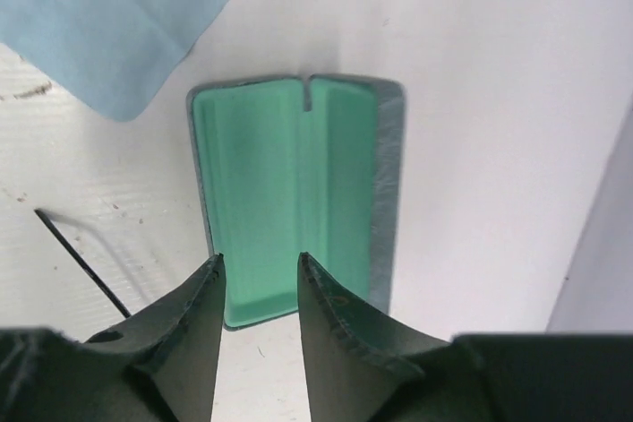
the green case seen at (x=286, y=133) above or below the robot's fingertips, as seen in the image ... above
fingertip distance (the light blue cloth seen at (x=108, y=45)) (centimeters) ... 13.4
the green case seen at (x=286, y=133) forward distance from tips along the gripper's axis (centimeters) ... 11.2
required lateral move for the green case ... right
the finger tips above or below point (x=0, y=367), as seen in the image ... above
